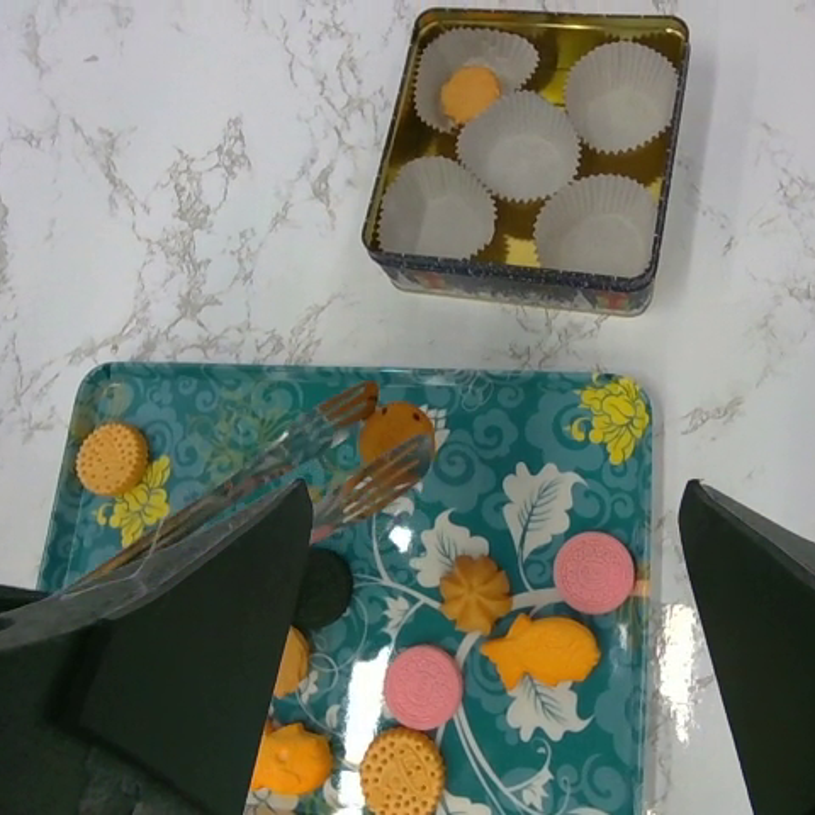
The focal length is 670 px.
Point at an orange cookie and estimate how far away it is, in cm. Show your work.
Position in the image: (112, 462)
Endpoints: (100, 495), (125, 422)
Apparent size = sqrt((125 - 100)^2 + (495 - 422)^2) = 77 px
Physical size ≈ 4.9 cm
Depth = focal length * physical size / apparent size = 670 * 4.9 / 77 = 42.6 cm
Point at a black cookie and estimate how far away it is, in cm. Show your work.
Position in the image: (323, 601)
Endpoints: (318, 627), (333, 552)
Apparent size = sqrt((333 - 318)^2 + (627 - 552)^2) = 76 px
Physical size ≈ 4.3 cm
Depth = focal length * physical size / apparent size = 670 * 4.3 / 76 = 37.9 cm
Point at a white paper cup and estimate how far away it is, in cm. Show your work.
Position in the image: (622, 85)
Endpoints: (566, 97), (674, 97)
Apparent size = 674 - 566 = 108 px
Physical size ≈ 6.6 cm
Depth = focal length * physical size / apparent size = 670 * 6.6 / 108 = 40.9 cm
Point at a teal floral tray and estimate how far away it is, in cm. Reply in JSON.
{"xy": [545, 454], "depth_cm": 39.2}
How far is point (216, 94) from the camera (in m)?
0.498
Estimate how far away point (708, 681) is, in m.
0.355
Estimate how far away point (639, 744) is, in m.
0.342
